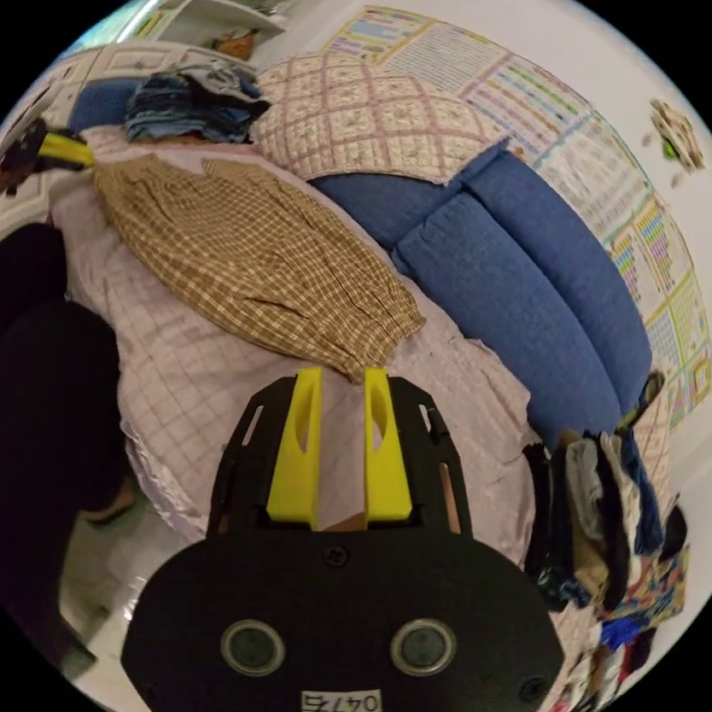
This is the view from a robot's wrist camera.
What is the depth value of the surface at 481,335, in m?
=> Approx. 0.582 m.
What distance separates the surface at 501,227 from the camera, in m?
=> Approx. 0.550 m.
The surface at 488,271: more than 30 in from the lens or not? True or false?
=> False.
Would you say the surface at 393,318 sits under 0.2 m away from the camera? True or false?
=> False.
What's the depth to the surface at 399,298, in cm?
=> Approx. 38.9 cm.
